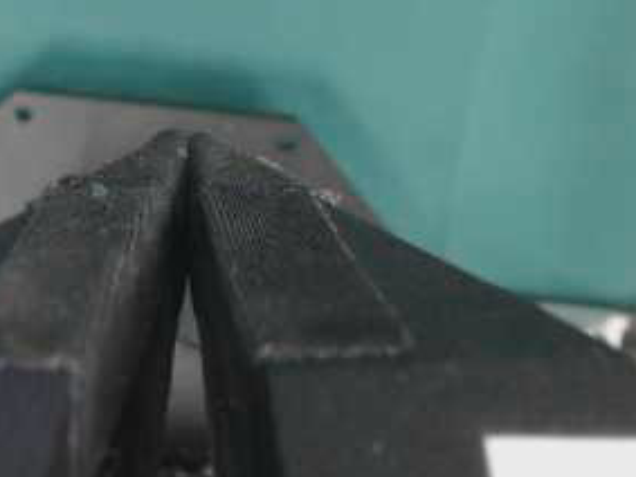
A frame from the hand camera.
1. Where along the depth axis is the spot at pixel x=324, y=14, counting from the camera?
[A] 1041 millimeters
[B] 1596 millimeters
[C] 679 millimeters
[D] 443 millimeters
[D]
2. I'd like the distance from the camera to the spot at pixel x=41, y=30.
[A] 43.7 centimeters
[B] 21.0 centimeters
[A]
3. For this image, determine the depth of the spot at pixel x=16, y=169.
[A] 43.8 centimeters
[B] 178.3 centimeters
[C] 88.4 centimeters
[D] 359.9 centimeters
[A]
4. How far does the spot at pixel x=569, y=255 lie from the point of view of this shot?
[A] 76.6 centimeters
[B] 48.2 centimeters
[B]
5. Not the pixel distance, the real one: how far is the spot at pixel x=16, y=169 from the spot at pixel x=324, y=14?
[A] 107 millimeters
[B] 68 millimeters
[A]
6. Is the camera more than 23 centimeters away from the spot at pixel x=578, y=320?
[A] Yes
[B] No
[A]
